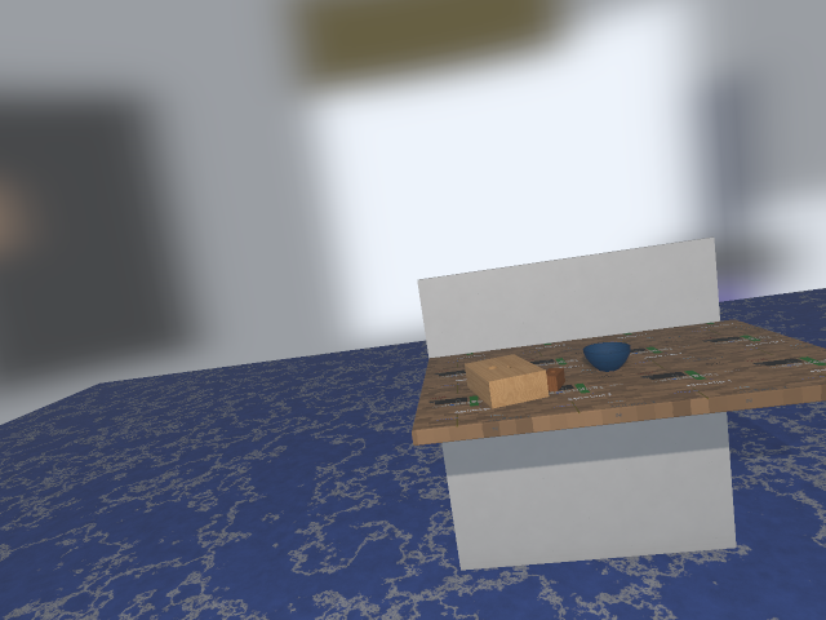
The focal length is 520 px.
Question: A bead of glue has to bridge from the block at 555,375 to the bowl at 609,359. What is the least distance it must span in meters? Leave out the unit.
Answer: 0.073

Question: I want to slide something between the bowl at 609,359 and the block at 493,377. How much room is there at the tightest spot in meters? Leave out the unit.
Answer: 0.139

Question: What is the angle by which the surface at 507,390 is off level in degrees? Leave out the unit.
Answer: 90

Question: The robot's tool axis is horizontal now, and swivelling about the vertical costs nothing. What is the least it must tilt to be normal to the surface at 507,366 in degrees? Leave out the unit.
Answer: 90

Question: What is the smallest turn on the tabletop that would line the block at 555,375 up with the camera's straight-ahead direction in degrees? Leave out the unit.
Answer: 32

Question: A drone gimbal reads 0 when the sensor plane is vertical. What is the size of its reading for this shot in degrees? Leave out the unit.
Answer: 8

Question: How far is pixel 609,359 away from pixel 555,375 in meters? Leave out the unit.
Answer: 0.138

